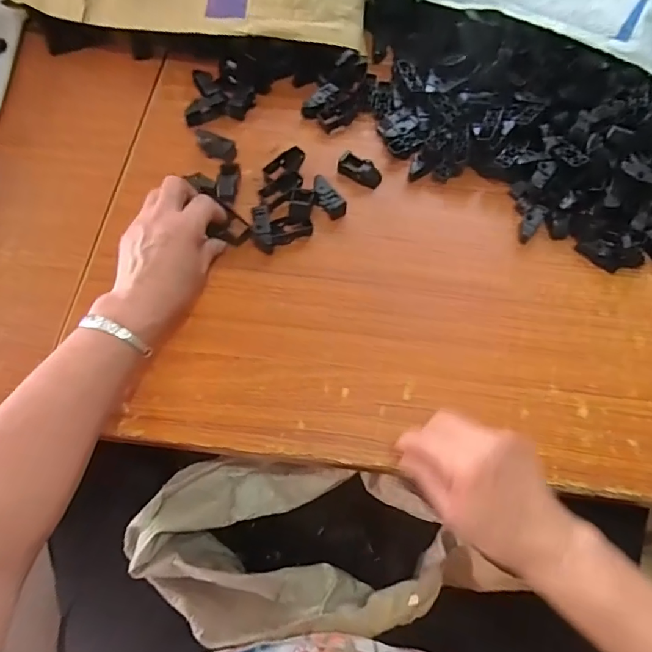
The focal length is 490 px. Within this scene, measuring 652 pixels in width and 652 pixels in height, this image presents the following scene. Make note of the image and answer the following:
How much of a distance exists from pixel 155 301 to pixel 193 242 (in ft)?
0.209

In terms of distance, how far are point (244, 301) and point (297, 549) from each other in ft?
1.082

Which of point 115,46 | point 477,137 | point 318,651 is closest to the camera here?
point 318,651

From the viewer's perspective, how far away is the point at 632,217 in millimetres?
512

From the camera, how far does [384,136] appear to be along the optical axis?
0.560m

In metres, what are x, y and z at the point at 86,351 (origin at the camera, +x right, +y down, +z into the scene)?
(-0.183, 0.019, 0.376)

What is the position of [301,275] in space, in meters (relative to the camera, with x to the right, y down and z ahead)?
(-0.026, -0.053, 0.511)

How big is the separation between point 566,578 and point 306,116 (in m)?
0.520

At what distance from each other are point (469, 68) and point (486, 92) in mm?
40

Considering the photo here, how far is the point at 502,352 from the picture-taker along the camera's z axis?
18.46 inches

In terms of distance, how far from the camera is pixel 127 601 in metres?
0.477

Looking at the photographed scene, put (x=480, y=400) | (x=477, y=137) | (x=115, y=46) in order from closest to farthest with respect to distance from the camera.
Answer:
(x=480, y=400)
(x=477, y=137)
(x=115, y=46)

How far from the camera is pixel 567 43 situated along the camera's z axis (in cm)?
56.2

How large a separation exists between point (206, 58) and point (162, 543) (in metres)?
0.563

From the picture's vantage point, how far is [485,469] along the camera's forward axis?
1.084 feet

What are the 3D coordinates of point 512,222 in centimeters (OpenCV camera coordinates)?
(20.2, -11.2, 52.4)

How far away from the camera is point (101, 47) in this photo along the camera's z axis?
0.626 meters

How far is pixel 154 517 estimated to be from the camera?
0.463 meters

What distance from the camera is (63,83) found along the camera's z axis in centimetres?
61.1

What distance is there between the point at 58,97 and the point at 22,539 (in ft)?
1.723

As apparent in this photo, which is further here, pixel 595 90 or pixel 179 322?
pixel 595 90

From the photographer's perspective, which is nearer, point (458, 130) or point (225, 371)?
point (225, 371)

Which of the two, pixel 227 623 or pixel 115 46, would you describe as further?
pixel 115 46
